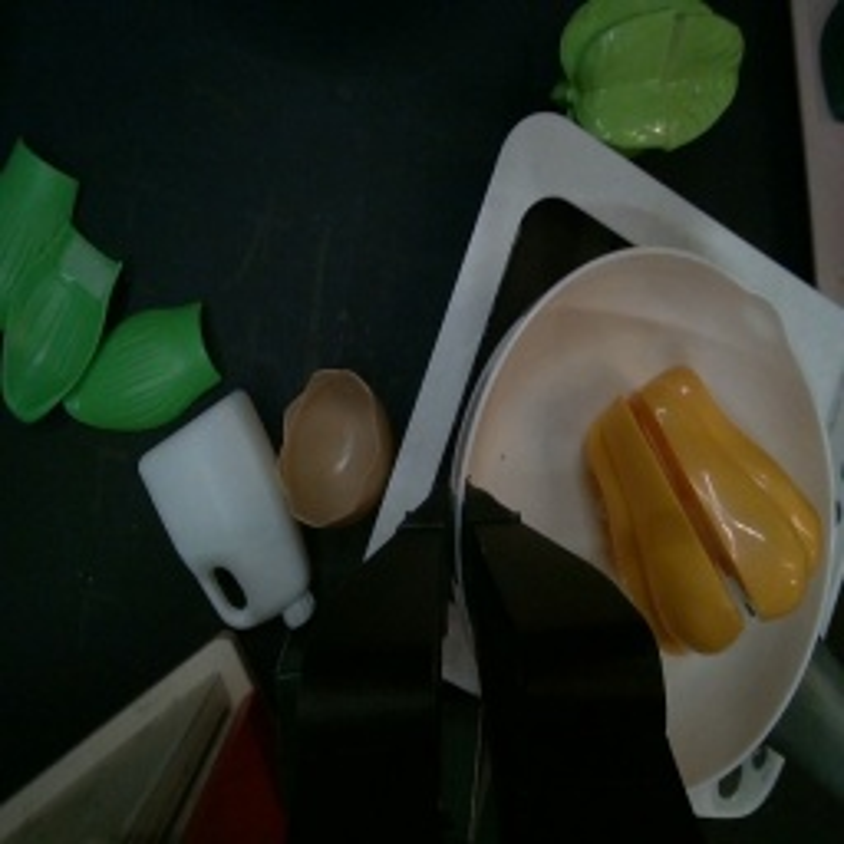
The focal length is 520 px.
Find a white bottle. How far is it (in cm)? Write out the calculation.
Position in the image: (232, 515)
Edges: (178, 550), (282, 501)
Span in pixels = √((282 − 178)² + (550 − 501)²) = 115 px
Real span ≈ 3.5 cm
Depth = focal length × real span ÷ span in pixels = 520 × 3.5 ÷ 115 = 15.8 cm
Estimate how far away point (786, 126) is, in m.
0.20
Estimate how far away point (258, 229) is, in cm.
18.4
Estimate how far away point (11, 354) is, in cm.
16.7
